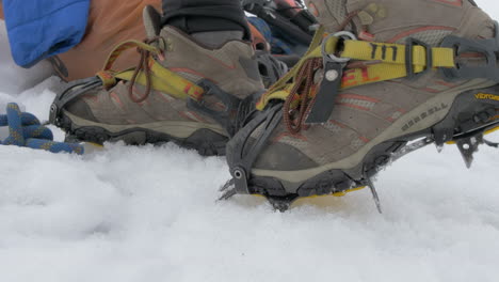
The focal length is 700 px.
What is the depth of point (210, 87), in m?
0.84
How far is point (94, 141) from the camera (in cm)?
89.9
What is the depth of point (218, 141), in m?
0.86
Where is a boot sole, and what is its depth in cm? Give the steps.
Position in the image: (149, 132)
Edge pixels: (60, 126), (226, 139)
Size in the image = √((226 − 60)² + (139 − 126)²) = 167 px
Real size ≈ 21.2 cm
Distance from the camera = focal length × real size / size in the image = 700 × 21.2 / 167 = 88.9 cm
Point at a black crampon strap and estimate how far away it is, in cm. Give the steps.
Position in the image: (252, 149)
Edge pixels: (234, 190), (273, 105)
Size in the image = √((273 − 234)² + (190 − 105)²) = 94 px
Real size ≈ 9.5 cm
Distance from the camera = focal length × real size / size in the image = 700 × 9.5 / 94 = 70.7 cm
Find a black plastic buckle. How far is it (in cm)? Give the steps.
Position in the image: (411, 57)
Edge pixels: (415, 38), (417, 76)
Size in the image = √((417 − 415)² + (76 − 38)²) = 38 px
Real size ≈ 3.5 cm
Distance from the camera = focal length × real size / size in the image = 700 × 3.5 / 38 = 64.5 cm
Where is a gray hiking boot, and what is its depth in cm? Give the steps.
Position in the image: (164, 92)
Edge pixels: (51, 115), (258, 73)
Size in the image = √((258 − 51)² + (115 − 73)²) = 211 px
Real size ≈ 26.3 cm
Distance from the camera = focal length × real size / size in the image = 700 × 26.3 / 211 = 87.3 cm
